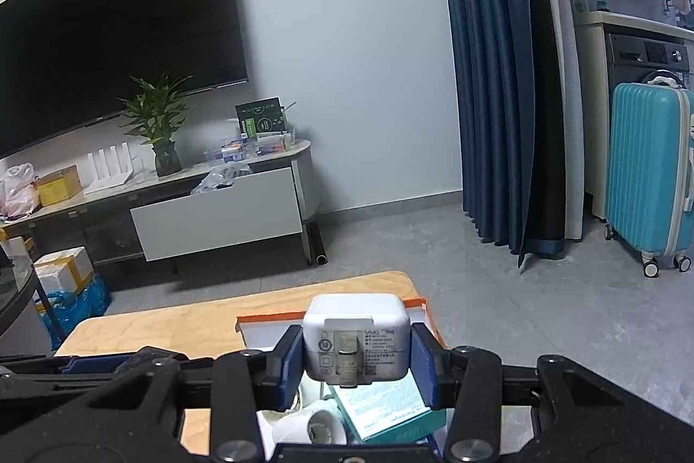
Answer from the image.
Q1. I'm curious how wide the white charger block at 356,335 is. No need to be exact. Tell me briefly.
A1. Best guess: 3 centimetres.

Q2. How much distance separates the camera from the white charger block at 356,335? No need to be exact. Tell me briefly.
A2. 12 centimetres, roughly.

